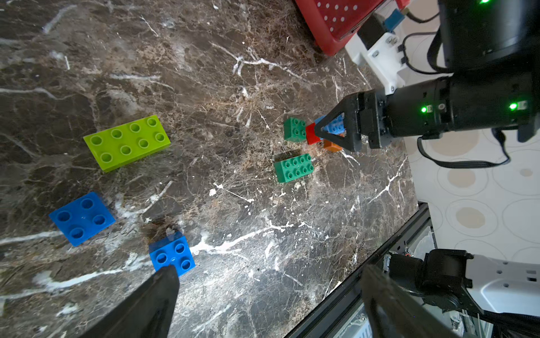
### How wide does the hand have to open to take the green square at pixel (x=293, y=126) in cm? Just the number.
3.7

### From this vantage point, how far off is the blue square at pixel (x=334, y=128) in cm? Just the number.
29.7

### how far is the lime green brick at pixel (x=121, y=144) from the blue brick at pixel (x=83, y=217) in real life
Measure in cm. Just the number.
6.6

